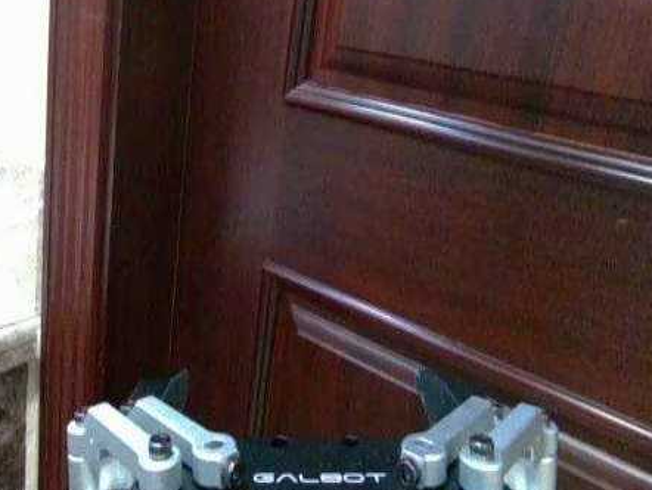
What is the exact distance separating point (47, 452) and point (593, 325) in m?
0.54

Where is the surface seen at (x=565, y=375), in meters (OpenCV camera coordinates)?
(0.184, 0.075, 0.394)

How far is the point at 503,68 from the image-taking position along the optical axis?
0.39 m

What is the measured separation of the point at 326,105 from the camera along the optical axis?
0.45 m

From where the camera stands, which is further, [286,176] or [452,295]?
[286,176]

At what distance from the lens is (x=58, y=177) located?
0.45 m

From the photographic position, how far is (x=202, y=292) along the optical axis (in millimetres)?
531

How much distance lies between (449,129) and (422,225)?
0.211ft

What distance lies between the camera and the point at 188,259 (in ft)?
1.75

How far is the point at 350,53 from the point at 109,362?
33.9 centimetres

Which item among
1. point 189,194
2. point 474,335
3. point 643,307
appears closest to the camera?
point 643,307

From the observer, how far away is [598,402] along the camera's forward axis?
1.272 feet

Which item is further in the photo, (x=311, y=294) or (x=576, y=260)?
(x=311, y=294)

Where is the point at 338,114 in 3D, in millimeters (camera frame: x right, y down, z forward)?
(11, -91, 443)

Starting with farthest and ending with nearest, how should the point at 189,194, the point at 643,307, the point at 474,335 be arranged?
1. the point at 189,194
2. the point at 474,335
3. the point at 643,307

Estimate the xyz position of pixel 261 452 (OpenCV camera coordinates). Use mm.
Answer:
(-19, 45, 141)

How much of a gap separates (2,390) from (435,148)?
1.547 ft

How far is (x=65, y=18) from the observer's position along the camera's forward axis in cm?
41.6

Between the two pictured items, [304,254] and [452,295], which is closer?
[452,295]

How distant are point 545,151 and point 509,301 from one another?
9.3cm

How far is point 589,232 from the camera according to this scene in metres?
0.38

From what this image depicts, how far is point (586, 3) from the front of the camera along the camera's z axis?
14.21 inches

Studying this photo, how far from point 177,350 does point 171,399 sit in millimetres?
415
